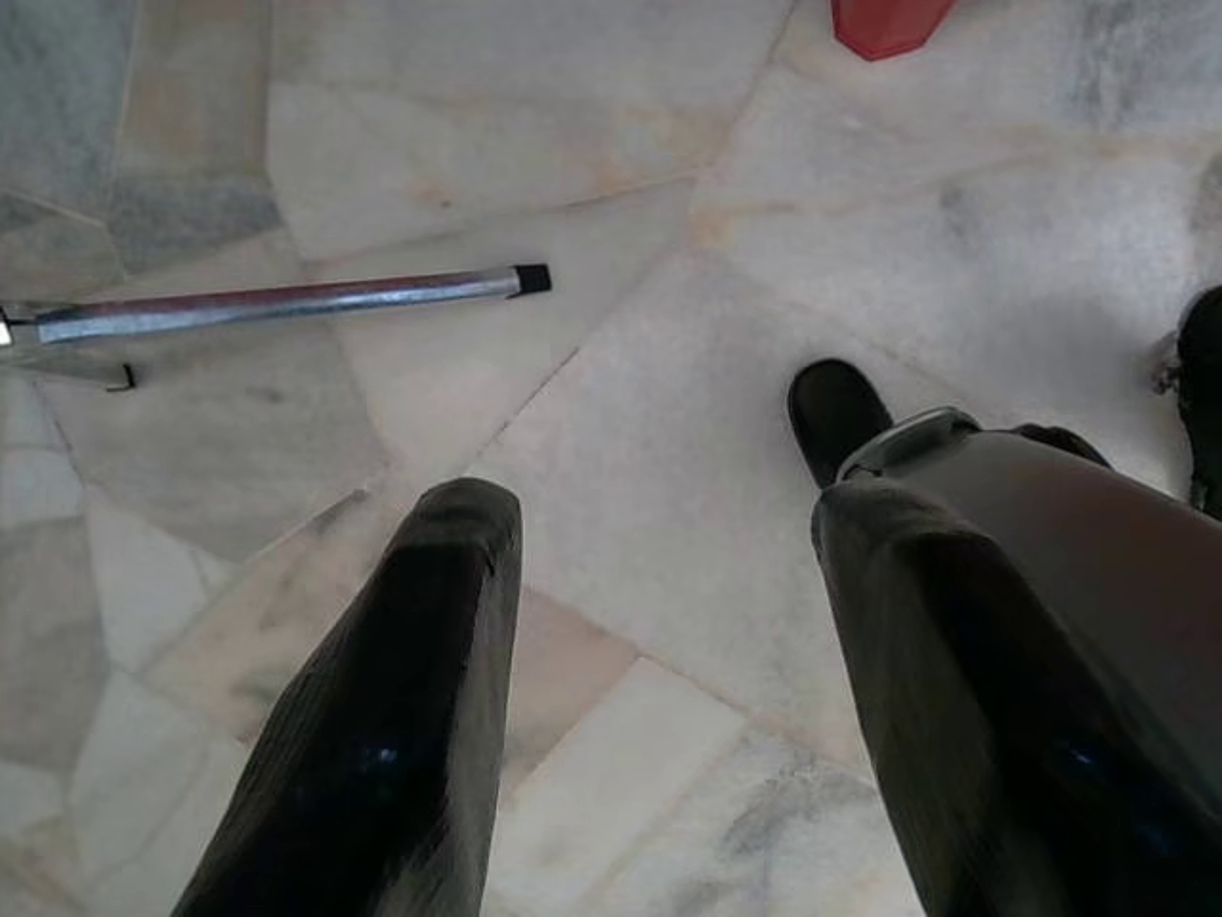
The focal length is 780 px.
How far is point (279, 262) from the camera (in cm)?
66.2
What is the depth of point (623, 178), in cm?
61.3
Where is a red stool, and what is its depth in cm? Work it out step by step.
Position in the image: (881, 29)
Edge pixels: (835, 30), (932, 30)
Span in the image = 932 - 835 = 97 px
Real span ~ 6.8 cm
Distance from the camera = focal length * real span / span in the image = 780 * 6.8 / 97 = 54.7 cm
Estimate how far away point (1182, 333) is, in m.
0.571
